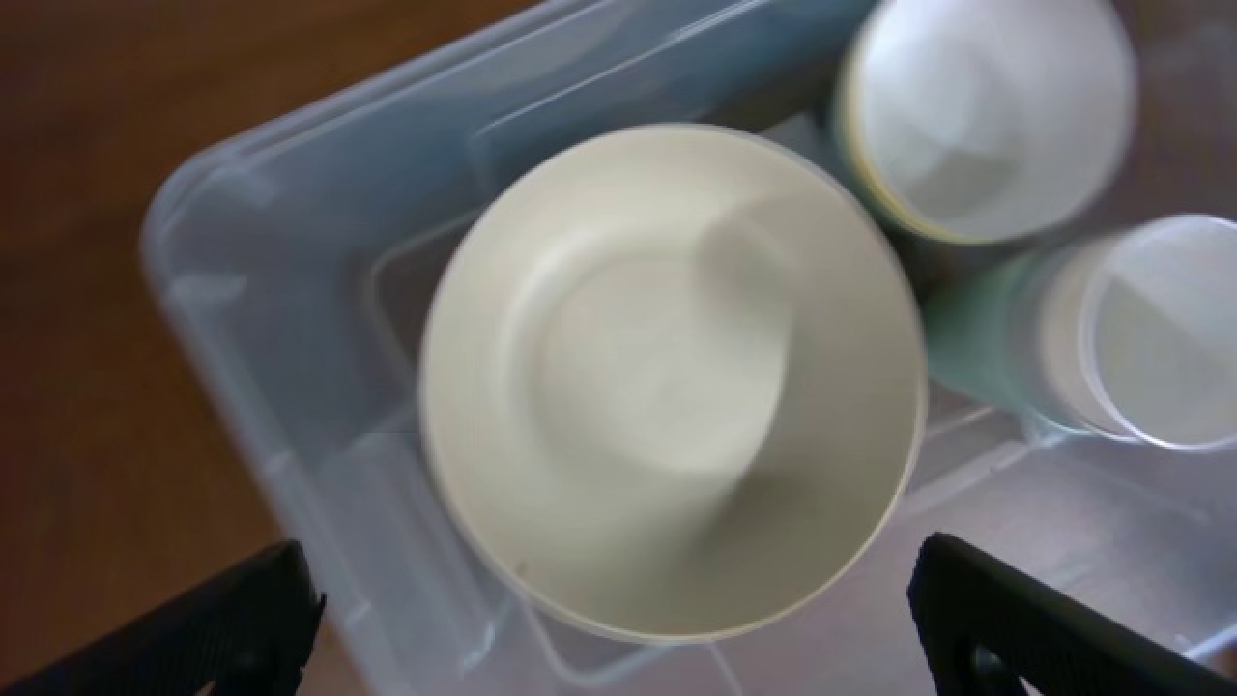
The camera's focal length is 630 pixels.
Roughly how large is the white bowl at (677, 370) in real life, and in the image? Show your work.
Actual span ≈ 20.2 cm
Edge pixels: (673, 126), (673, 640)
Apparent span = 640 - 126 = 514 px
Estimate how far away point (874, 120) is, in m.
0.292
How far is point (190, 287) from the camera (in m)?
0.181
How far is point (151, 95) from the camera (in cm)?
30.3
